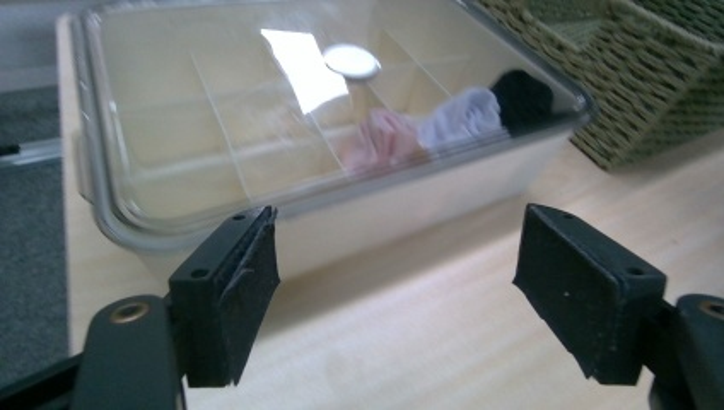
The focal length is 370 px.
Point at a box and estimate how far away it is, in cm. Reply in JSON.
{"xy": [222, 118], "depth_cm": 26.2}
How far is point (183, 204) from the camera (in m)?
0.220
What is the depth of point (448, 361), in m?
0.208
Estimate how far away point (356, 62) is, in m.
0.239
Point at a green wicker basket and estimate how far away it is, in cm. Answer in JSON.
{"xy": [639, 48], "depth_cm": 29.0}
